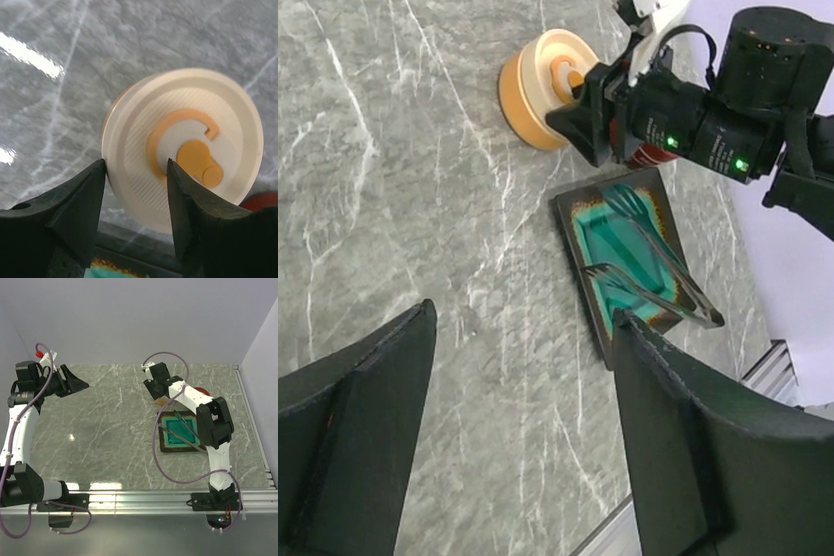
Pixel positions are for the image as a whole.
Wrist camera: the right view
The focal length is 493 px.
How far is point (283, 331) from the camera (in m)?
0.357
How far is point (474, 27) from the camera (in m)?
0.522
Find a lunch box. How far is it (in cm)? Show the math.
Position in the image: (542, 85)
Edge pixels: (521, 139), (563, 30)
Apparent size = sqrt((563 - 521)**2 + (139 - 30)**2) = 117 px
Actual size ~ 12.1 cm
Distance from the camera = focal length * actual size / apparent size = 493 * 12.1 / 117 = 51.0 cm
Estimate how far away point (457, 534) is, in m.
0.425
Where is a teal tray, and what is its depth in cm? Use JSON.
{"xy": [576, 236], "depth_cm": 55.4}
